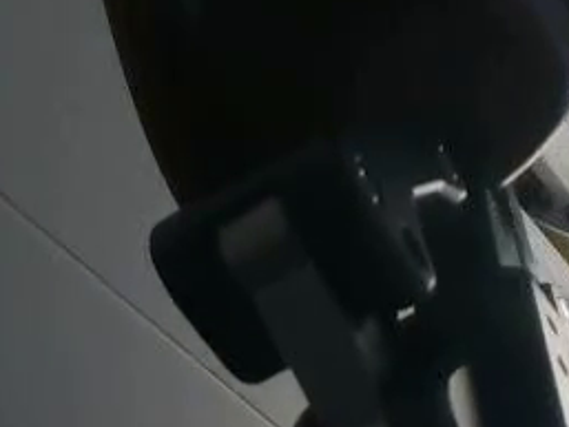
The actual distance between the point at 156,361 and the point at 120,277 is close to 11.5 cm.
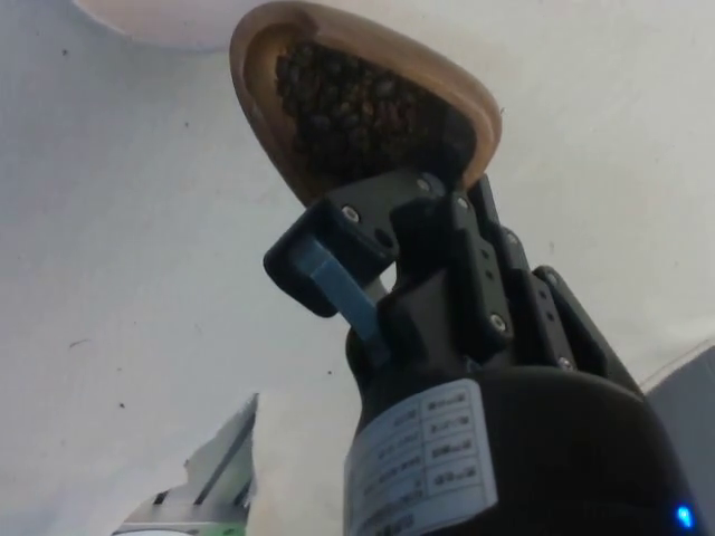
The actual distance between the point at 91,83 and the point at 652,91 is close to 32.4 cm.
